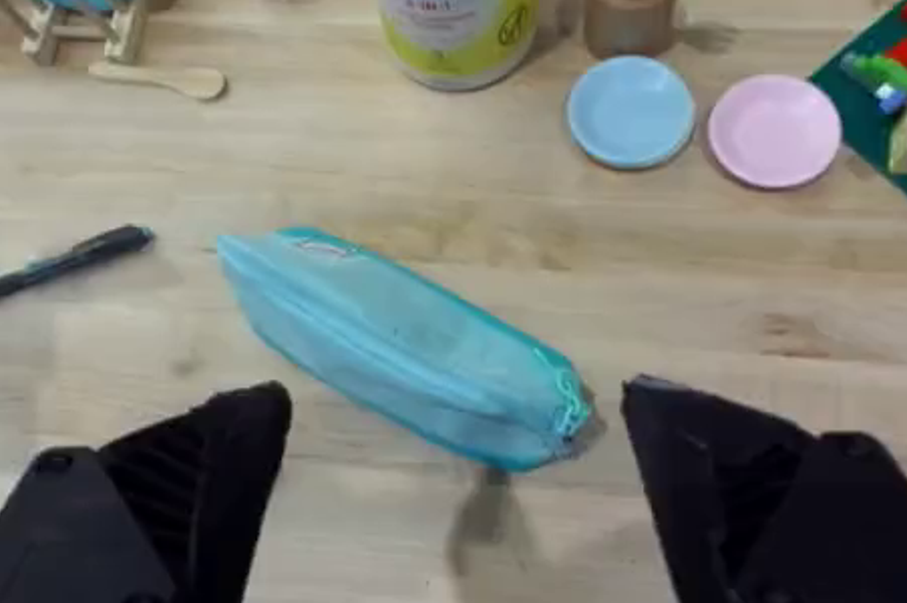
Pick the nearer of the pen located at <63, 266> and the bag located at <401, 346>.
The bag

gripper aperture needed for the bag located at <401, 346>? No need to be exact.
82mm

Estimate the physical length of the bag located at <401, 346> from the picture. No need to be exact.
238mm

